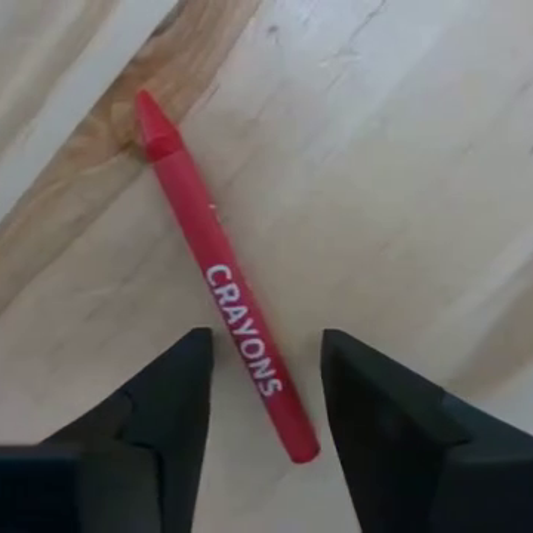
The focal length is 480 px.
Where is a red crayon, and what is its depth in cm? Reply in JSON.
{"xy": [225, 274], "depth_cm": 9.9}
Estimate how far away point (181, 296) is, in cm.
10.6
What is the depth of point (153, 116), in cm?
9.4
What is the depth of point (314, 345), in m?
0.110
